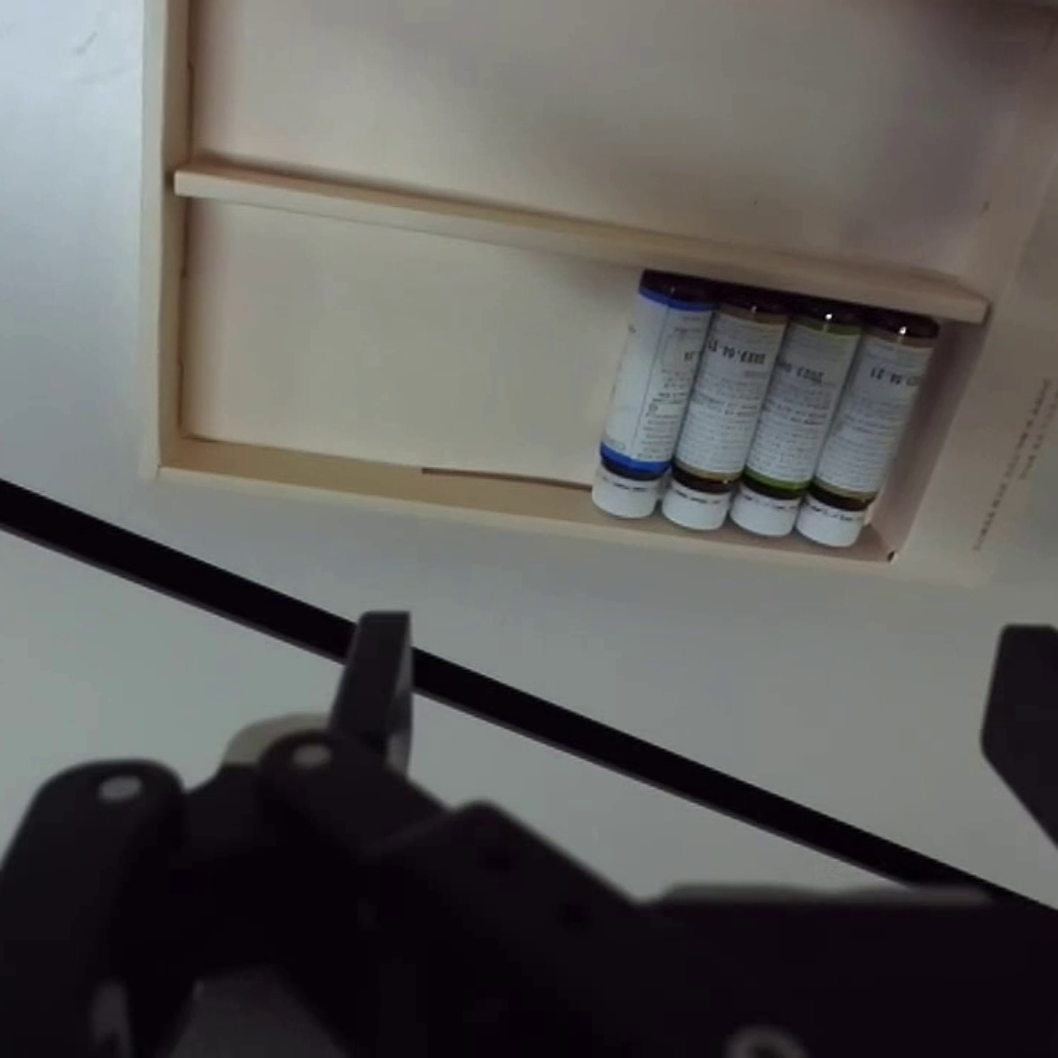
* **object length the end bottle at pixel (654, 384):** 8.0 cm
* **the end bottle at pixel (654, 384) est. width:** 2.3 cm
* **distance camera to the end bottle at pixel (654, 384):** 33.4 cm
